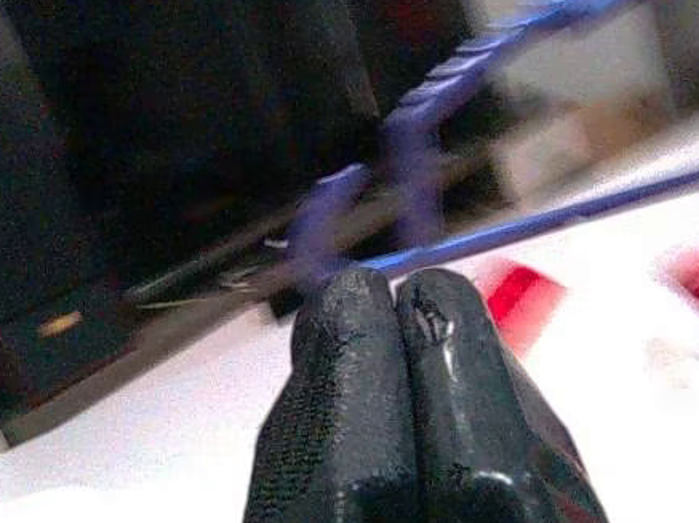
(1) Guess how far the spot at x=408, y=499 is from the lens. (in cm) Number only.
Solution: 6.0
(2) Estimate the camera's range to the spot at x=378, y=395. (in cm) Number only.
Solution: 6.6
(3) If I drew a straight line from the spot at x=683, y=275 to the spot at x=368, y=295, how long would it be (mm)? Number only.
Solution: 245
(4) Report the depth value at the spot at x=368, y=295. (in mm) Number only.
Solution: 84
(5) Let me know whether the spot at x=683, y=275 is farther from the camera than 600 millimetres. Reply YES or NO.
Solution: NO
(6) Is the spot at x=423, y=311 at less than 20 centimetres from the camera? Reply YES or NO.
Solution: YES
